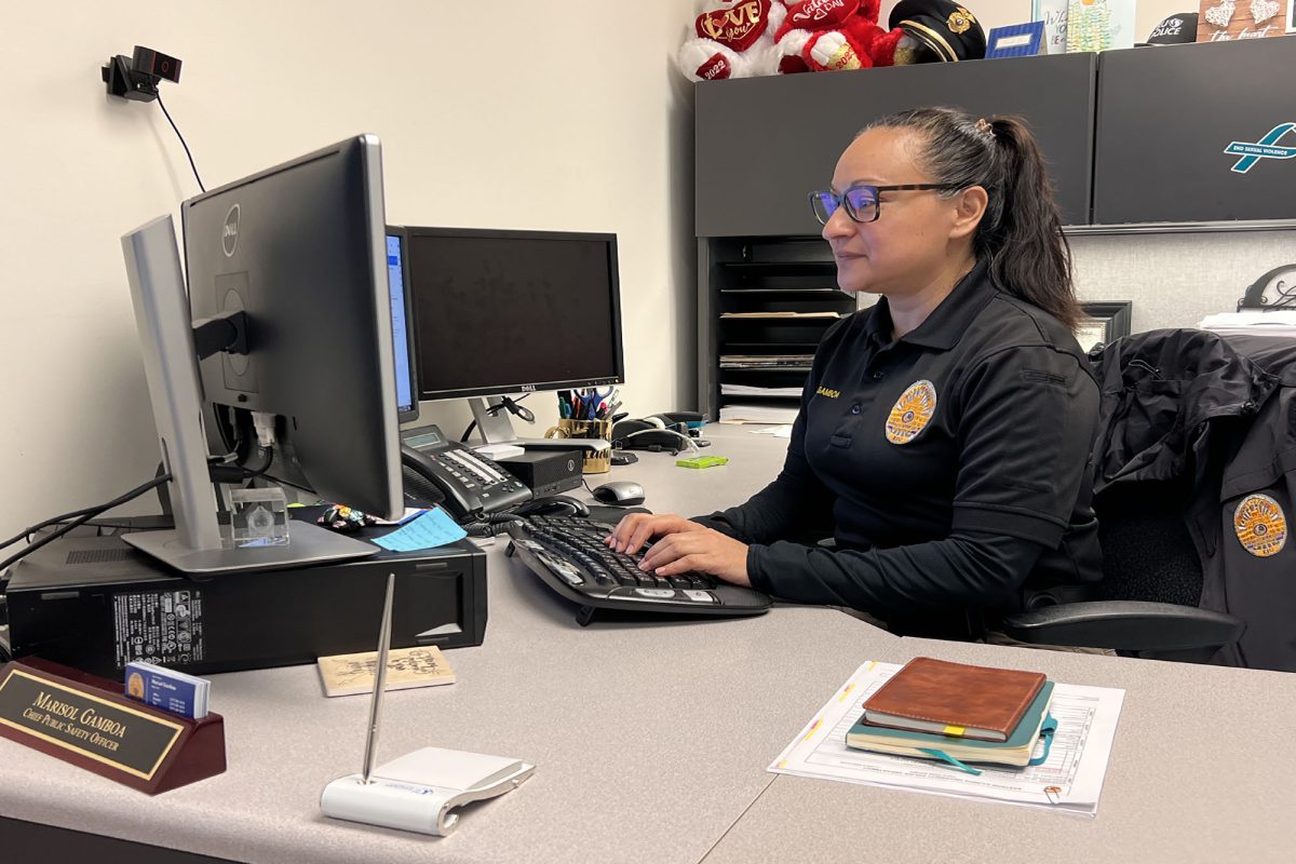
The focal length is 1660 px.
Question: Which one's nearer, the monitor stand near (x=187, y=427) or the second monitor near (x=512, y=312)?
Answer: The monitor stand is closer.

Question: Pick the farther one: the pen near (x=378, y=682) or the dell monitor near (x=273, y=350).
Answer: The dell monitor is further away.

Question: Determine whether the computer keyboard near (x=617, y=572) is positioned at a distance of less than 3 meters from the camera.
Answer: Yes

Question: Please tell me the depth of the spot at pixel (x=1078, y=152) as seen from the camera. A rough figure will do.
Answer: 3.7 meters from the camera.

